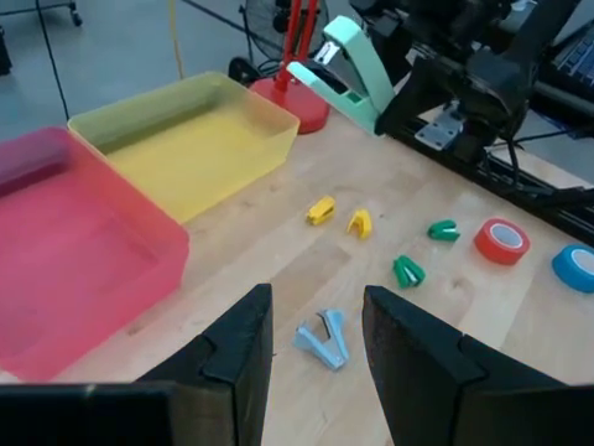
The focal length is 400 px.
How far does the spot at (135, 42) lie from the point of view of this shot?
From the viewpoint of this photo, the spot at (135, 42) is 271.5 centimeters away.

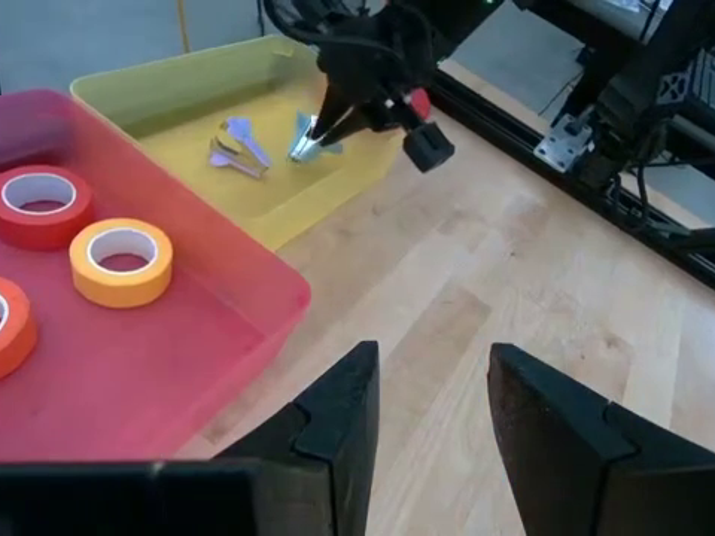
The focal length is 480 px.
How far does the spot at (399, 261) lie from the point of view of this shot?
From the viewpoint of this photo, the spot at (399, 261) is 44.8 centimeters away.

